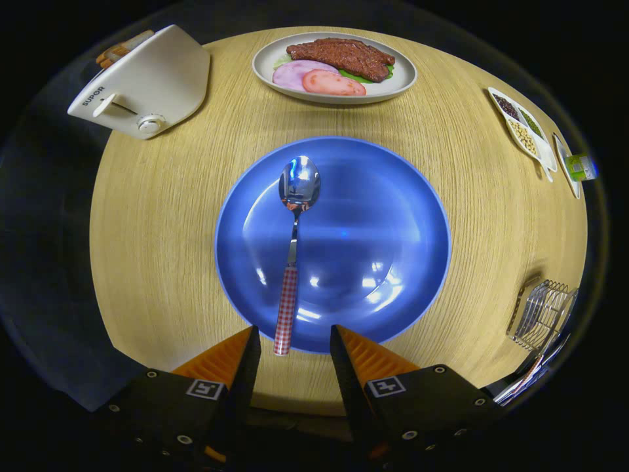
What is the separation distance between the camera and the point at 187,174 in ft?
0.695

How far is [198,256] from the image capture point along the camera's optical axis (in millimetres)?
215

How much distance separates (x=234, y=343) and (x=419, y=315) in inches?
5.97

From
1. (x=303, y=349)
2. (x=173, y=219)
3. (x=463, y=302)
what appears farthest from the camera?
(x=173, y=219)

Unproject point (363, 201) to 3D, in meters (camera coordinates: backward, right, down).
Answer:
(-0.190, 0.045, -0.036)

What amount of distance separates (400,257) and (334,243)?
6.4cm

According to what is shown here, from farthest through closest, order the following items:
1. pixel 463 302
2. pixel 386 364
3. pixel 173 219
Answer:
1. pixel 173 219
2. pixel 463 302
3. pixel 386 364

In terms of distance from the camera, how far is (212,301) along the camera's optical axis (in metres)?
0.218

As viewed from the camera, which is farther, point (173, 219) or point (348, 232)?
point (173, 219)

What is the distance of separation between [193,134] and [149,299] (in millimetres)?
266

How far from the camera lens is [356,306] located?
19.4 cm

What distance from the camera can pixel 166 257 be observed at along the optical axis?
0.219m

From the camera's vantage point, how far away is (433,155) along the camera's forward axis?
0.191 metres

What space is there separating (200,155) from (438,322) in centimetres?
35.3

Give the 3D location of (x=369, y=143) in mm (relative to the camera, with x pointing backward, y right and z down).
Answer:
(-163, 48, -89)

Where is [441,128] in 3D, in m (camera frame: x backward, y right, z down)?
(-0.188, 0.151, -0.144)

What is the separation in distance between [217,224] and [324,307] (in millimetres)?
135

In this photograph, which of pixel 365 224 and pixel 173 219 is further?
pixel 173 219

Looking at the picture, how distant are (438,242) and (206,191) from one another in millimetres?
240

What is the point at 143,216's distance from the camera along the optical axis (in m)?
0.219

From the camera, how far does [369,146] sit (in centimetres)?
16.6

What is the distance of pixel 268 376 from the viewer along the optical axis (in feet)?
0.720

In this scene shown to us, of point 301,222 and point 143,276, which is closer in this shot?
point 301,222
